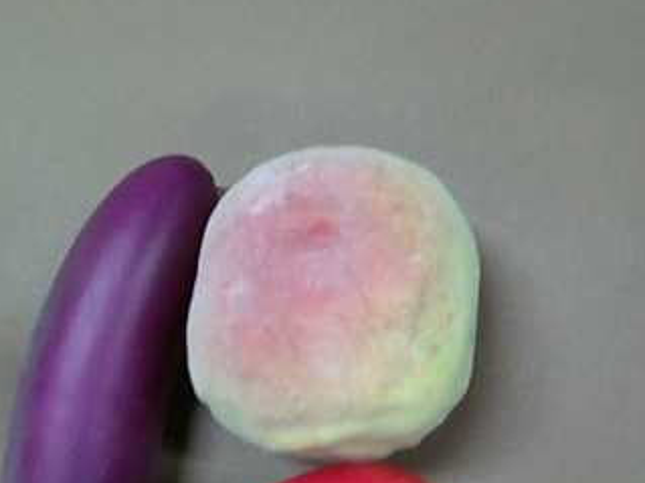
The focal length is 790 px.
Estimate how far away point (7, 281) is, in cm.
25.8
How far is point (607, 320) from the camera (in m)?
0.224
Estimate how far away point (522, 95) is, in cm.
23.8
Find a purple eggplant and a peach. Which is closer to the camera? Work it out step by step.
Purple eggplant: pixel (81, 455), depth ≈ 20.3 cm
Peach: pixel (338, 273), depth ≈ 17.1 cm
Comparison: 17.1 < 20.3
Closer to the camera: peach
